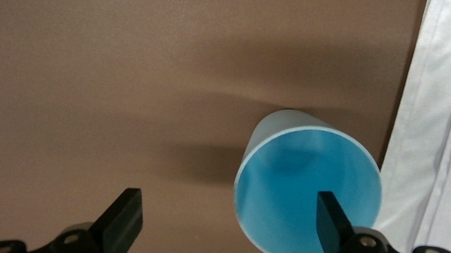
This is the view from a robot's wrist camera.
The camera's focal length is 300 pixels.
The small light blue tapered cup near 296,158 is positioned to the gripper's right.
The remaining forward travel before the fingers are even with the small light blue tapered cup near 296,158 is 0.071 m.
